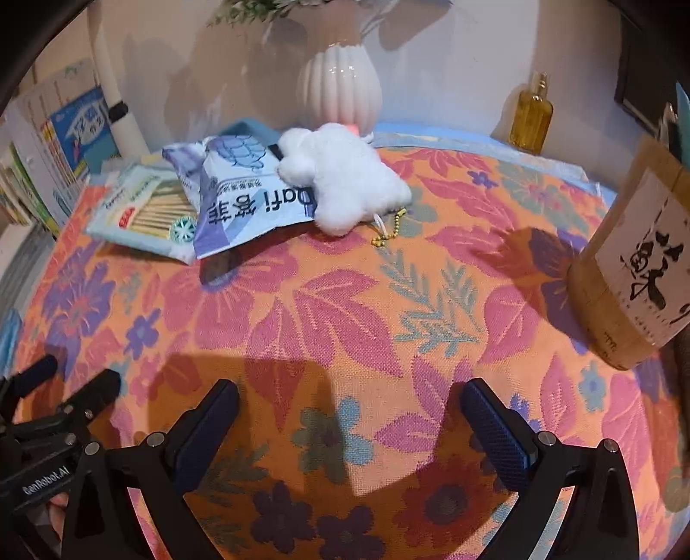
Is the floral cloth at (345, 310) nearer to the point the photo was taken from than the point at (263, 112)? (yes/no)
(Use 'N/A' if it's out of view.) yes
At which pixel can you see a blue-white pouch, and how far away, in centimetres? (Use 'N/A' if it's out of view.) (241, 194), 13.2cm
